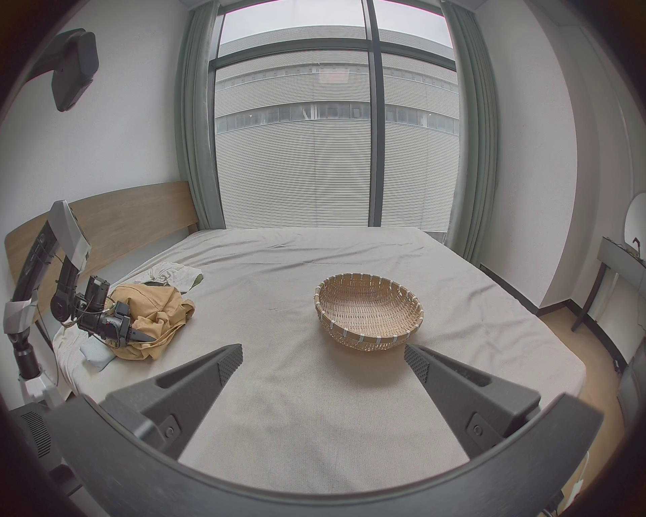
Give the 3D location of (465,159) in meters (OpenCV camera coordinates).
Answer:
(1.118, -0.780, 1.019)

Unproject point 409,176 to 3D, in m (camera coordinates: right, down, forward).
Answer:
(0.682, -0.652, 1.221)

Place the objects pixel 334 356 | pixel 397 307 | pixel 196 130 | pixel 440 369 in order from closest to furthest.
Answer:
pixel 440 369
pixel 334 356
pixel 397 307
pixel 196 130

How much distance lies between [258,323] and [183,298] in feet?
1.16

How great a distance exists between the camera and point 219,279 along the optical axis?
66.0 centimetres

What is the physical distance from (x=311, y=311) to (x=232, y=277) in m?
0.39

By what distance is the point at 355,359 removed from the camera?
34.1cm

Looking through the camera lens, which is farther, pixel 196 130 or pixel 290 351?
pixel 196 130

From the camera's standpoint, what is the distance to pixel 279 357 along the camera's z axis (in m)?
0.35

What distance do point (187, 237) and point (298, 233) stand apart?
37.59 inches

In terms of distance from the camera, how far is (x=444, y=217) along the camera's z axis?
1.31 m

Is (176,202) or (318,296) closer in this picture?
(318,296)

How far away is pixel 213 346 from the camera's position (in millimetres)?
373

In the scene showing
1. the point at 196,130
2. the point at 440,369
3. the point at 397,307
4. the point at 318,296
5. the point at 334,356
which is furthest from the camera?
the point at 196,130

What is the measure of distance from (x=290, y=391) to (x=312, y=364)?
0.07 m

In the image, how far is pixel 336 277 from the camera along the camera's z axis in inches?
20.57

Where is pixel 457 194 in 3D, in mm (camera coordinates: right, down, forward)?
(1089, -523, 1159)

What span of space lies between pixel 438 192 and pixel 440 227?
0.981ft

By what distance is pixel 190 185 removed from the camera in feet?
4.05

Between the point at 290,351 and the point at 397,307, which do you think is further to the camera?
the point at 397,307

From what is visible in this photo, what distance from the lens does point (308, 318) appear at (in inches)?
18.40

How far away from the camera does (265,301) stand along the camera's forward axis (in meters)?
0.54

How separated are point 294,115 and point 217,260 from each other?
123.4 cm
